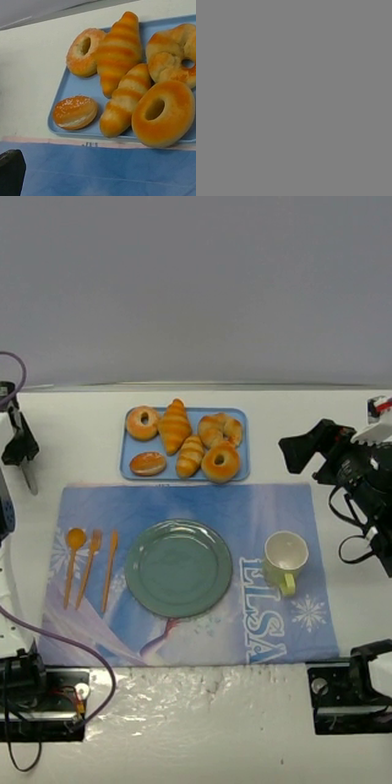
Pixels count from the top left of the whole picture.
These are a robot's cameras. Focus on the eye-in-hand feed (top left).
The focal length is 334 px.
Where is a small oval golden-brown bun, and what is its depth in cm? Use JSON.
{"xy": [75, 112], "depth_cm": 53.7}
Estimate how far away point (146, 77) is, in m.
0.512
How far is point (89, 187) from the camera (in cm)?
49.9
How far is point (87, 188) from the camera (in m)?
0.499
